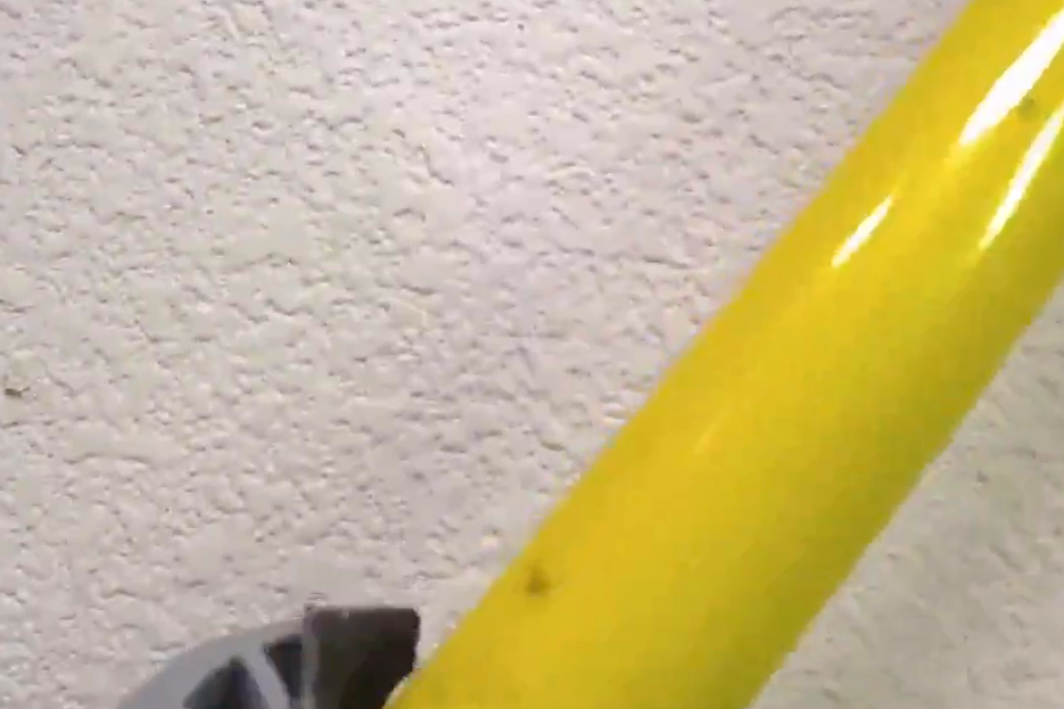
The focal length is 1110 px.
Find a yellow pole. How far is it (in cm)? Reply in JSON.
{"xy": [641, 619], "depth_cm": 9.4}
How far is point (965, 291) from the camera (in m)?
0.100
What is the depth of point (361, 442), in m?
0.173
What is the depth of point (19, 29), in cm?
19.9
